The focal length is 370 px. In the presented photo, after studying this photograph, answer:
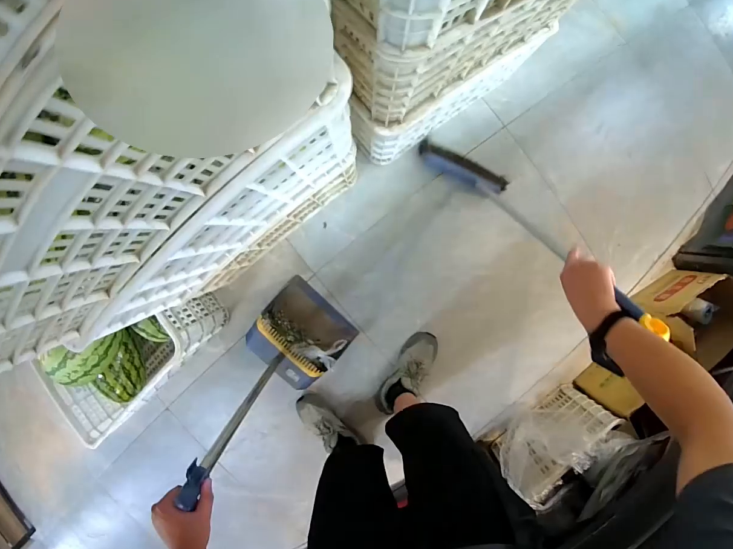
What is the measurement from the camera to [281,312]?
44.57 inches

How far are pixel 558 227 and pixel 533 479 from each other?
0.814m

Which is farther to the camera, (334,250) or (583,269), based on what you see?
(334,250)

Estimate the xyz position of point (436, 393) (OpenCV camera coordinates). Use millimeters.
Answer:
(218, 386, 1150)

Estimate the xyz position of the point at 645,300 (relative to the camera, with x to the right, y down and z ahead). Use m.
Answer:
(0.978, 0.100, 1.048)

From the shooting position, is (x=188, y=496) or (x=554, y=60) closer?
(x=188, y=496)

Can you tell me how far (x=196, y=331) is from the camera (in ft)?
2.974

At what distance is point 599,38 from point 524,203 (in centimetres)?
79.2

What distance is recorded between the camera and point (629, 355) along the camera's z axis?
359mm

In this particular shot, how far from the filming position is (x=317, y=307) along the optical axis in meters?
1.138

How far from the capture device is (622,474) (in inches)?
31.42

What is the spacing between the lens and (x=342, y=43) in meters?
0.539

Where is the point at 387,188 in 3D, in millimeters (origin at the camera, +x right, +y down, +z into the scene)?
(57, -248, 1062)

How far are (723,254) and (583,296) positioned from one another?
3.362 ft

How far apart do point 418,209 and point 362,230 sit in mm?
174

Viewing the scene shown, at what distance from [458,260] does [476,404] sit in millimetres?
494

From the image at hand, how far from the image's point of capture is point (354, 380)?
1.156m

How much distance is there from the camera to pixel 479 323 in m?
1.133

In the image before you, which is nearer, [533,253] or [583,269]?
[583,269]

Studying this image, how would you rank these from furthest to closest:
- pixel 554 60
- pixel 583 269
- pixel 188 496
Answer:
pixel 554 60 > pixel 583 269 > pixel 188 496

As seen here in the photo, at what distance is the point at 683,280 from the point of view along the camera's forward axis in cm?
99.6

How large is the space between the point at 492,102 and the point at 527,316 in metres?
0.726

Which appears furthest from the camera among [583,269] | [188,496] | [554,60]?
[554,60]
